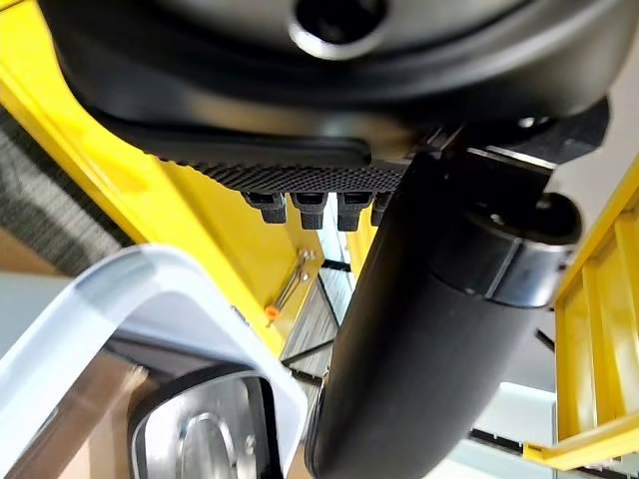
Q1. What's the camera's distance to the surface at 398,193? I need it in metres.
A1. 0.062 metres.

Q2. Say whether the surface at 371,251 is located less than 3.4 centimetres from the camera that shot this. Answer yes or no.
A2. No.

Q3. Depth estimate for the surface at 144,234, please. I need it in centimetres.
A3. 48.6 centimetres.

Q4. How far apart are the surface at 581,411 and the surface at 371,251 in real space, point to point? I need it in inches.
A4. 32.9 inches.

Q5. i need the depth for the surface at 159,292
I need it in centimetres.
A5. 21.6 centimetres.

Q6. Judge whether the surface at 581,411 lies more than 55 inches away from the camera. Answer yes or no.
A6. No.

